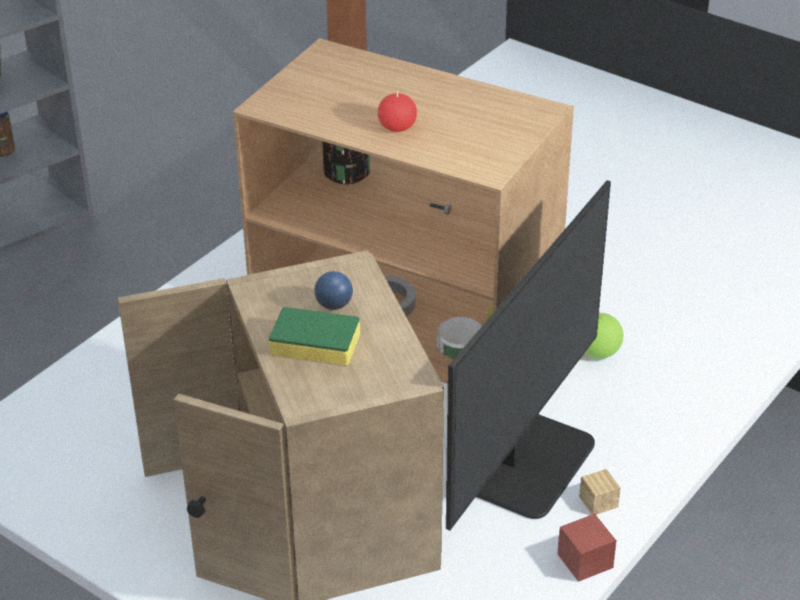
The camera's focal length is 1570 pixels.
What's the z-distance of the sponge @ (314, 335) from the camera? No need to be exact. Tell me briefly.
Measured from the camera, the sponge @ (314, 335) is 2.2 meters away.
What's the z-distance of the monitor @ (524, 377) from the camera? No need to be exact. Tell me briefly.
Measured from the camera, the monitor @ (524, 377) is 2.4 meters away.
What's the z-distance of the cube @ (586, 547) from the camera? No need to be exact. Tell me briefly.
Measured from the camera, the cube @ (586, 547) is 2.3 meters away.
